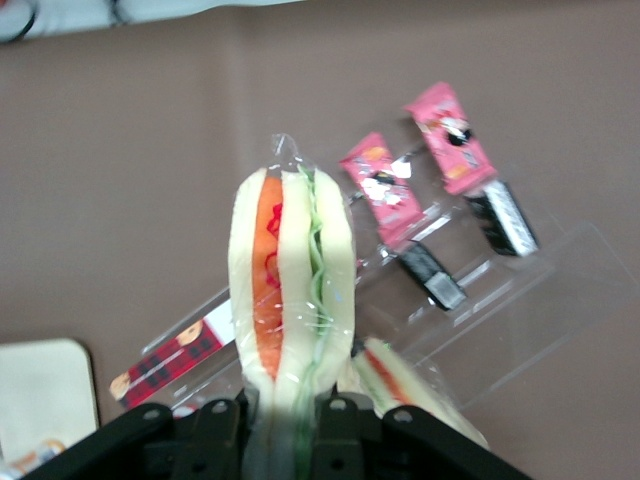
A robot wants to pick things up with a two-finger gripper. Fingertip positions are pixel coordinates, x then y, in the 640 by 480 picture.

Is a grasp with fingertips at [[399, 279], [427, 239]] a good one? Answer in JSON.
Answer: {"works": true}

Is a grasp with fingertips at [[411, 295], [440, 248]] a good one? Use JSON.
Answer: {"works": true}

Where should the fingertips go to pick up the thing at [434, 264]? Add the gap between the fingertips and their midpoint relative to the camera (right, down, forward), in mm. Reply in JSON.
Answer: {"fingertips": [[406, 288], [445, 255]], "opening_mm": 53, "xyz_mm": [106, 33, 405]}

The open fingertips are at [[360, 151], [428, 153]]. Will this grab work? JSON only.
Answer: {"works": false, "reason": "finger_hits_object"}

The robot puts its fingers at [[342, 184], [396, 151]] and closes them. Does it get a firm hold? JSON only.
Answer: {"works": true}

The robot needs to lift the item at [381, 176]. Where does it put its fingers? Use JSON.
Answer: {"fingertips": [[360, 207], [408, 178]]}

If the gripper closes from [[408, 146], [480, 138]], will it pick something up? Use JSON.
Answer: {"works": true}

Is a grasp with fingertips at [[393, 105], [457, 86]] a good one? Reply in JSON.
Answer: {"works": false, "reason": "slips"}

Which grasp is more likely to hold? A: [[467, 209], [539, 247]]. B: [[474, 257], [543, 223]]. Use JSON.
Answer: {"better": "B", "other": "slips"}

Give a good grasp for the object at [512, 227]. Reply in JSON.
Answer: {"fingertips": [[473, 231], [523, 206]]}

